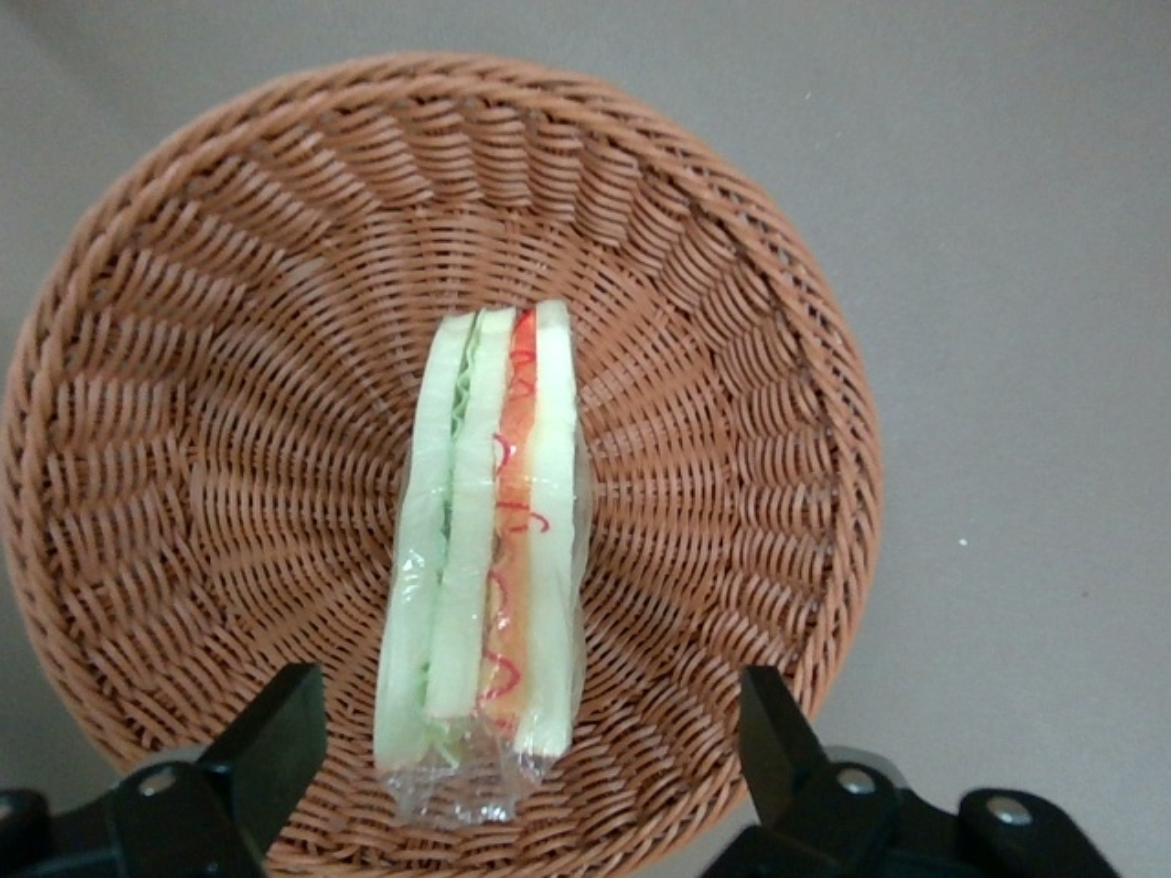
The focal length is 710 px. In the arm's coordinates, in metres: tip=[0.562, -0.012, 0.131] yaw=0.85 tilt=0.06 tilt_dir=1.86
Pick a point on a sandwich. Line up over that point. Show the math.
Sandwich: at (485, 547)
Where the gripper would land: (539, 656)
Offset right in the image: about -0.013 m
Offset up in the image: about 0.023 m
Image right, in the arm's axes = (cos(yaw), sin(yaw)) = (cos(0.85), sin(0.85)) = (0.660, 0.751)
Image up, in the arm's axes = (-sin(yaw), cos(yaw)) = (-0.751, 0.660)
Move = offset right * image right + offset up * image up = -0.013 * (0.660, 0.751) + 0.023 * (-0.751, 0.660) = (-0.026, 0.005) m
Target = tip + move = (0.562, -0.012) + (-0.026, 0.005) = (0.536, -0.007) m
Distance to move = sqrt((-0.026)^2 + 0.005^2) = 0.026 m
Lined up before the move (within 0.02 m)? 0.026 >= 0.02, so no
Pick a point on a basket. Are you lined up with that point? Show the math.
Basket: at (734, 368)
Where the gripper would land: (539, 656)
Offset right in the image: about 0.072 m
Offset up in the image: about 0.070 m
Image right, in the arm's axes = (cos(yaw), sin(yaw)) = (cos(0.85), sin(0.85)) = (0.660, 0.751)
Image up, in the arm's axes = (-sin(yaw), cos(yaw)) = (-0.751, 0.660)
Move = offset right * image right + offset up * image up = 0.072 * (0.660, 0.751) + 0.070 * (-0.751, 0.660) = (-0.005, 0.100) m
Target = tip + move = (0.562, -0.012) + (-0.005, 0.100) = (0.557, 0.088) m
Distance to move = sqrt((-0.005)^2 + 0.100^2) = 0.100 m
Lined up (within 0.02 m)? 0.100 >= 0.02, so no
